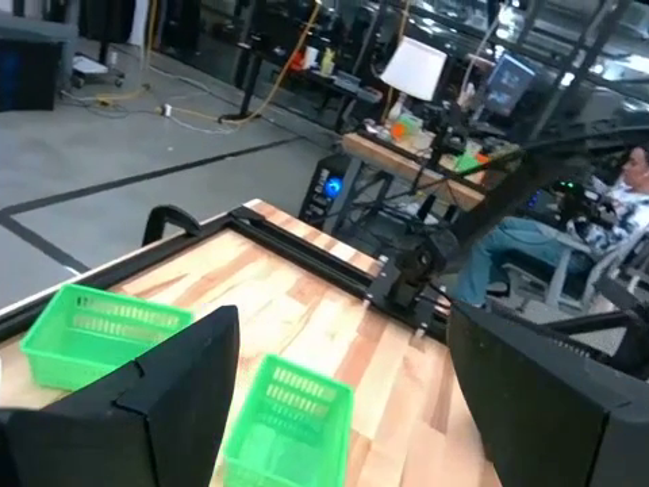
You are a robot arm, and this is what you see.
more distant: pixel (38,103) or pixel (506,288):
pixel (38,103)
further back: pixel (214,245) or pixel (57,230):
pixel (57,230)
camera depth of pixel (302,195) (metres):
3.75
